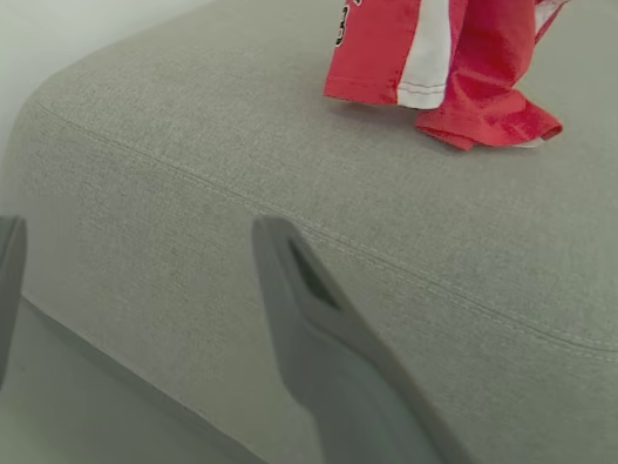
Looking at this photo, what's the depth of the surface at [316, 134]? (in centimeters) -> 45.7
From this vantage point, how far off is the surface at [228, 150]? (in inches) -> 17.3
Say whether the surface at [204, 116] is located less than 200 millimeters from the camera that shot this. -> No
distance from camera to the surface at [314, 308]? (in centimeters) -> 8.6
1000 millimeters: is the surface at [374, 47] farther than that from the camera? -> No
